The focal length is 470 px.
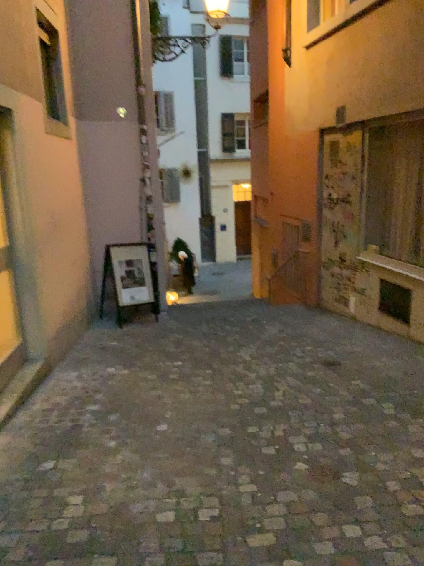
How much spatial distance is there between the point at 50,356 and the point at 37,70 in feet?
8.97

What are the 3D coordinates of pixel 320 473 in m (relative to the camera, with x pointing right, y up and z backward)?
(0.60, -1.08, -2.58)

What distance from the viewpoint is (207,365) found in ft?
15.4

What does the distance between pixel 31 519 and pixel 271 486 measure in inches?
47.9

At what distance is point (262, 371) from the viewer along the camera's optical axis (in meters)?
4.41

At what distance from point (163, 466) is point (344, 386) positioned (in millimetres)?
1789

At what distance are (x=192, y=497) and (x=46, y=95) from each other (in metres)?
4.05

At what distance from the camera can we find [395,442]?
2.88 meters

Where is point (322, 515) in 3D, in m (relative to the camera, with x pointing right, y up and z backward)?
(0.52, -1.12, -2.22)

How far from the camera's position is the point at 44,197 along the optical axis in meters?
4.52

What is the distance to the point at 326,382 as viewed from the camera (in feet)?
13.1

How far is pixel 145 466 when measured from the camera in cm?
276

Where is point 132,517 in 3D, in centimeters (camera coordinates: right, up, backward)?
(-38, -116, -227)

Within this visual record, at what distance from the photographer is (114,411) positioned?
3.62 metres

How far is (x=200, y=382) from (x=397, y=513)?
2250 millimetres

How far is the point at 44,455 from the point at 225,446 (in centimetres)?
114

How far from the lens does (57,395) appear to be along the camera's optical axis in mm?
3975

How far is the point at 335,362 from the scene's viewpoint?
4.51 meters
